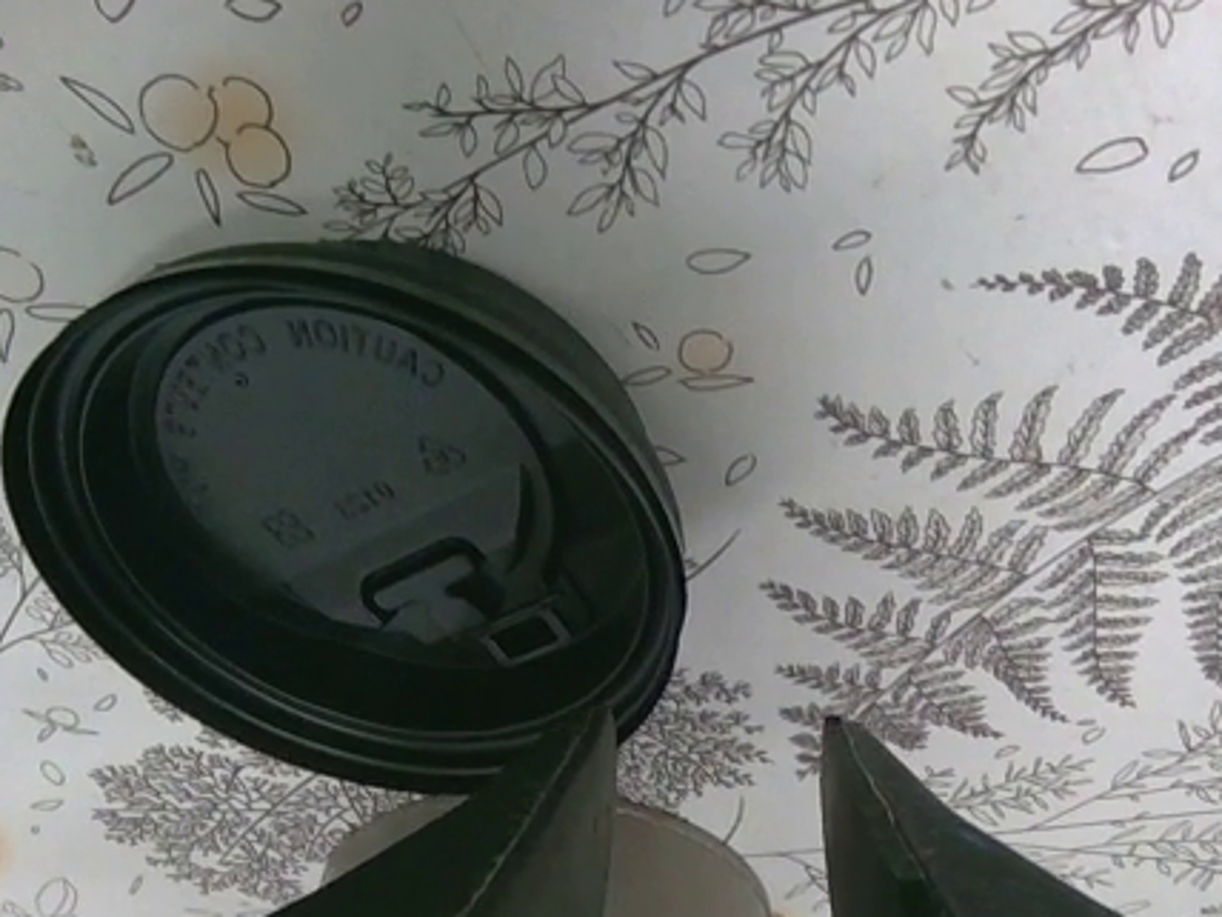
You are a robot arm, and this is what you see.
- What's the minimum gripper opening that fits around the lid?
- About 0.091 m
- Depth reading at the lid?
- About 0.161 m
